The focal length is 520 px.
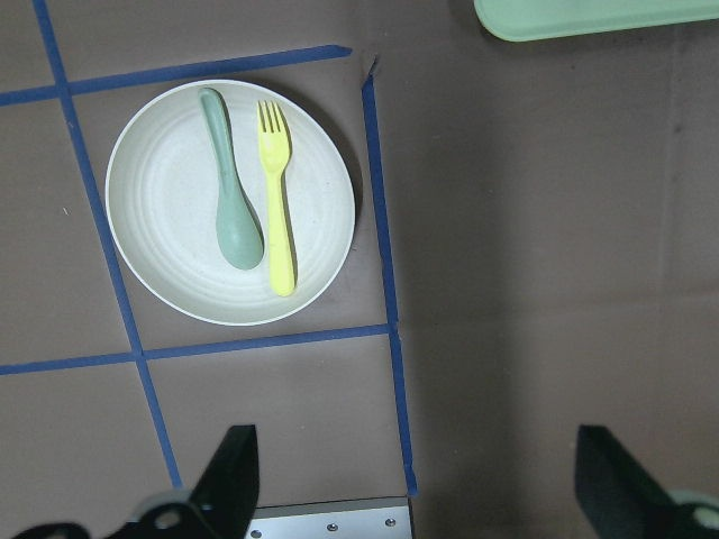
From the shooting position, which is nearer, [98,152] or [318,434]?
[98,152]

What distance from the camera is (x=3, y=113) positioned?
41.9cm

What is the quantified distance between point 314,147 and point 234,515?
33.8cm

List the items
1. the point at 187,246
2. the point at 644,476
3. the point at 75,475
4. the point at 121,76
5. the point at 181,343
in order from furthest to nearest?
the point at 75,475, the point at 181,343, the point at 187,246, the point at 121,76, the point at 644,476

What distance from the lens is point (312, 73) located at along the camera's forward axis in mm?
410

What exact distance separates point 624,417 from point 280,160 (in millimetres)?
406

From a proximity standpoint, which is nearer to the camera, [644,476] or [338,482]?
[644,476]

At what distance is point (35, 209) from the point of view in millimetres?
445

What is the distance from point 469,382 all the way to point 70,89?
1.399 feet

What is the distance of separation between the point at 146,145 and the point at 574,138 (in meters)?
0.348

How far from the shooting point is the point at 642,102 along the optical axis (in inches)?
16.28

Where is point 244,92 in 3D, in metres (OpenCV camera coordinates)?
(-0.094, -0.137, 0.405)

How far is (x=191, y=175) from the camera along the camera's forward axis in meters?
0.436

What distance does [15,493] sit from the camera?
53.9 cm

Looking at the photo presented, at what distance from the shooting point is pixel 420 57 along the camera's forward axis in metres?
0.404

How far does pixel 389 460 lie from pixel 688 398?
11.66 inches

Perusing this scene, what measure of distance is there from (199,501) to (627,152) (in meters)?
0.428

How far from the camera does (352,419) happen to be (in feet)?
1.669

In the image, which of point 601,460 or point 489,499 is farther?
point 489,499

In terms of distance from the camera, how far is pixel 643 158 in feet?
1.402

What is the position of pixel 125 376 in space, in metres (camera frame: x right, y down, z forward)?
(-0.228, 0.103, 0.496)

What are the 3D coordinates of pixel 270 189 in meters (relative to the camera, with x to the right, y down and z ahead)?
(-0.078, -0.066, 0.429)

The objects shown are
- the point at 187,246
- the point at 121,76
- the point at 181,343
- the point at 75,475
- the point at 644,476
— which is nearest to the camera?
the point at 644,476
